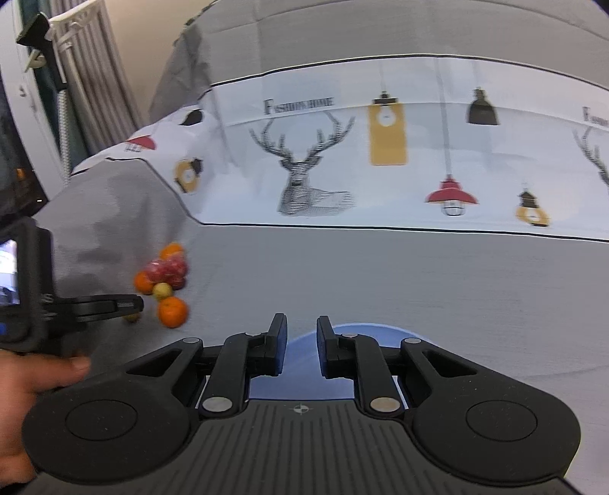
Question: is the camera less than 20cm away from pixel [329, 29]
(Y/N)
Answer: N.

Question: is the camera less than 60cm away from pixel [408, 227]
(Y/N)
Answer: Y.

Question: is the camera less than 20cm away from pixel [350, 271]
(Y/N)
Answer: N.

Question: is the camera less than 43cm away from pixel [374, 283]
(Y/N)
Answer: Y.

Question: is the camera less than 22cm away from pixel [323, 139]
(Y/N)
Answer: N.

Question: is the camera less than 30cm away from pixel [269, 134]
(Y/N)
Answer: N.

